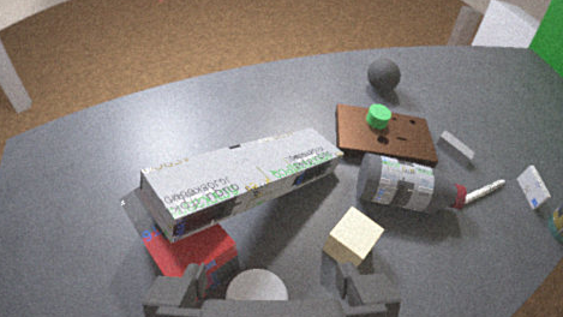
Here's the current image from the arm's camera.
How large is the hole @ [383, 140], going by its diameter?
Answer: Around 0.017 metres
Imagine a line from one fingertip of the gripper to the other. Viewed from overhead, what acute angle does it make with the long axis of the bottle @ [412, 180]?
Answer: Around 13°
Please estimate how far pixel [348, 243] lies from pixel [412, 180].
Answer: Around 0.104 metres
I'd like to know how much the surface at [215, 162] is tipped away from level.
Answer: Around 22°
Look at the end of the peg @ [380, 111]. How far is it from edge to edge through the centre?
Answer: Around 0.031 metres
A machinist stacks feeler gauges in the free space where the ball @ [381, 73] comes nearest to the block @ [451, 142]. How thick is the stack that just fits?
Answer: Around 0.107 metres
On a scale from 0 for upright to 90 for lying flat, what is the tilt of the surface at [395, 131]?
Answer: Around 89°
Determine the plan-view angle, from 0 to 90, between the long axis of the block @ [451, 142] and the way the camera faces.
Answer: Around 49°
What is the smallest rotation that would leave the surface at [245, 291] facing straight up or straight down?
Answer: Around 0°
